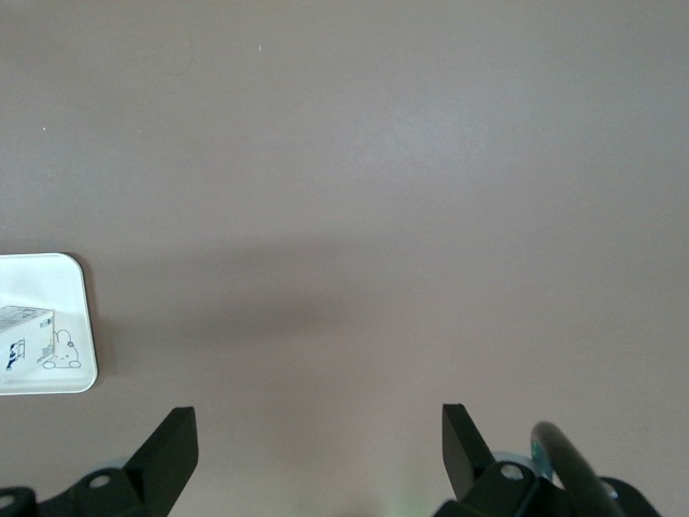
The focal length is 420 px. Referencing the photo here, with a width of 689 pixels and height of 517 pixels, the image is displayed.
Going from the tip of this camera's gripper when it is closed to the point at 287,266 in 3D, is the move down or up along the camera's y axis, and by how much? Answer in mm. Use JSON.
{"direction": "up", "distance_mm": 50}

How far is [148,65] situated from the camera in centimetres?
56.3

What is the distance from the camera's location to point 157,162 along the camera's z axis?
586 millimetres

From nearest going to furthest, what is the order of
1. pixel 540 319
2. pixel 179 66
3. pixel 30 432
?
1. pixel 179 66
2. pixel 540 319
3. pixel 30 432

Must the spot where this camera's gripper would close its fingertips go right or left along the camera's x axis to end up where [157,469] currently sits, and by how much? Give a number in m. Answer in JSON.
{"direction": "left", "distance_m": 0.043}

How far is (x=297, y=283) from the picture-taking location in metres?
0.612

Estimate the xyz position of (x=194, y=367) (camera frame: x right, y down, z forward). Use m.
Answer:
(-0.235, 0.166, 0.639)

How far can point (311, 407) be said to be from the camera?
647 mm

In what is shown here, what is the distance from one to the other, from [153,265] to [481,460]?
59.6cm

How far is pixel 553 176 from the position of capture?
57.6 centimetres

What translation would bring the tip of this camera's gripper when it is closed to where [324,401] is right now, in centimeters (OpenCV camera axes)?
(-2.4, 15.8, 48.0)

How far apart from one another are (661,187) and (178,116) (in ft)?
2.231

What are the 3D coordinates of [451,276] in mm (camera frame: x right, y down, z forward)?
(151, 23, 605)

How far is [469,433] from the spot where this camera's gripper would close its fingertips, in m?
0.062

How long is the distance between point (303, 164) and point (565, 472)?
1.716ft

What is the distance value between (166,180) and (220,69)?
17.1cm

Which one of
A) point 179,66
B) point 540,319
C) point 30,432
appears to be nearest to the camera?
point 179,66

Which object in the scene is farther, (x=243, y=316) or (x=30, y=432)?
(x=30, y=432)

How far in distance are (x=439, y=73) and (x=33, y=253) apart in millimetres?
639

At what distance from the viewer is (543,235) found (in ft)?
1.940

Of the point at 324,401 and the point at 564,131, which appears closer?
the point at 564,131

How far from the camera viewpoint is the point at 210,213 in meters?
0.597

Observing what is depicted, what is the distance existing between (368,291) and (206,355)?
10.55 inches

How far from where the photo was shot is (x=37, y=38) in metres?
0.561

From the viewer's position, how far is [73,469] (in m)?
0.676

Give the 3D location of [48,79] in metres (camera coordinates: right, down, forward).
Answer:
(-0.412, -0.250, 0.570)

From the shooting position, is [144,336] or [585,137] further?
[144,336]
